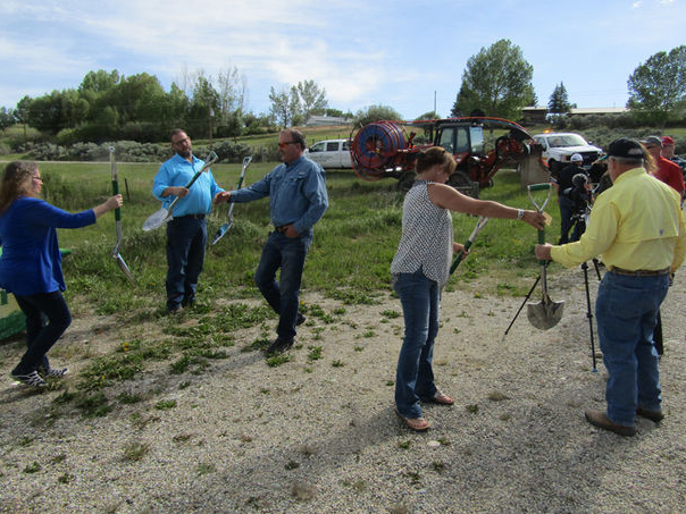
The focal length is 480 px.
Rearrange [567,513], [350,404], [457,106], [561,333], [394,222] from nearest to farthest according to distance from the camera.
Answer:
[567,513] → [350,404] → [561,333] → [394,222] → [457,106]

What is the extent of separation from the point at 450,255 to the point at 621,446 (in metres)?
1.68

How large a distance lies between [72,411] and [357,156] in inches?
580

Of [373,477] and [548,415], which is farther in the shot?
[548,415]

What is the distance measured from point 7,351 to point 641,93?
65.1 m

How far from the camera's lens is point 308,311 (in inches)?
238

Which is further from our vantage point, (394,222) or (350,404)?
(394,222)

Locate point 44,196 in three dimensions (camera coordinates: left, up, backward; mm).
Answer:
(8509, 1719, -13799)

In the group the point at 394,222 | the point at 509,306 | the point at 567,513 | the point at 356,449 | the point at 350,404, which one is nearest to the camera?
the point at 567,513

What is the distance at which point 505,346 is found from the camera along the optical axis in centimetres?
487

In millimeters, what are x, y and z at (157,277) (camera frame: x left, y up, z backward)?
(2754, -303, -7167)

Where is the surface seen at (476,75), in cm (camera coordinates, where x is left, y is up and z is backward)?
(-1603, 2183, -5801)

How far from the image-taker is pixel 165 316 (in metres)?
5.76

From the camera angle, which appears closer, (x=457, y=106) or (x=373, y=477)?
(x=373, y=477)

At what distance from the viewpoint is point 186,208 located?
5623 mm

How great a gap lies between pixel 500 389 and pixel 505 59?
2408 inches

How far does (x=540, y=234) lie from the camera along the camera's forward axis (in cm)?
378

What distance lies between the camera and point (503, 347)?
4850 millimetres

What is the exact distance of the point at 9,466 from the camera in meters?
3.05

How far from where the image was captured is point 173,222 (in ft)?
18.7

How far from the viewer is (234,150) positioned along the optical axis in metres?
34.3

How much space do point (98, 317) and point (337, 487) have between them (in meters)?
4.23

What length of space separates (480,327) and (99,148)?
42.0m
